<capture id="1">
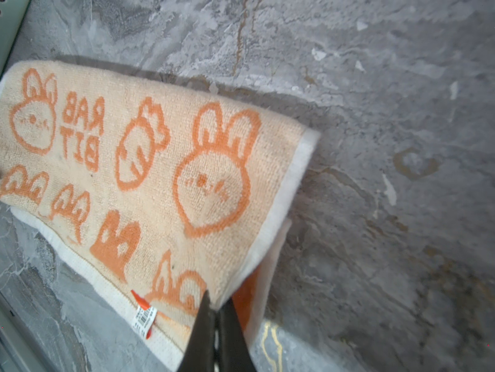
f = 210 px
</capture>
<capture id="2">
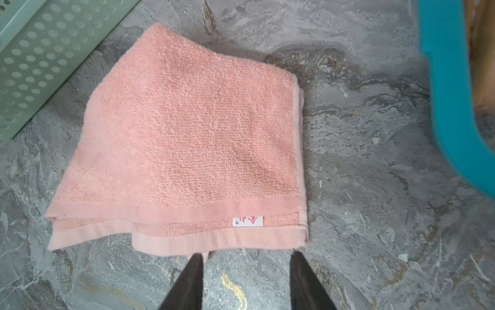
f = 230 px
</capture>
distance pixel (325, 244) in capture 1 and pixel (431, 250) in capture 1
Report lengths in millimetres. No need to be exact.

Around 38 millimetres.

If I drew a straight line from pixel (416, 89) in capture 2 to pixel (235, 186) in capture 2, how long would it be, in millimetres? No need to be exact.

Around 174 millimetres.

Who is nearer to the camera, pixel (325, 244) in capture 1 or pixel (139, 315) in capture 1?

Pixel (325, 244) in capture 1, I think.

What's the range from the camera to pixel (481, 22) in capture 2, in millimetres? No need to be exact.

I'd say 132 millimetres.

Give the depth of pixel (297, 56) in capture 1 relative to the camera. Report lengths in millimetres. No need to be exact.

112 millimetres.

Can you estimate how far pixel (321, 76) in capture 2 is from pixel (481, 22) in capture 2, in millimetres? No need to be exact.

I'd say 110 millimetres.

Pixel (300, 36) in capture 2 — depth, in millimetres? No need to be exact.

The depth is 231 millimetres.

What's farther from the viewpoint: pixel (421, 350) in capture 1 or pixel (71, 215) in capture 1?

It's pixel (71, 215) in capture 1.

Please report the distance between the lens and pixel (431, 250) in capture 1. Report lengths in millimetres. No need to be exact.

I'd say 97 millimetres.

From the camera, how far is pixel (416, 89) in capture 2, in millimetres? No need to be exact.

About 192 millimetres.

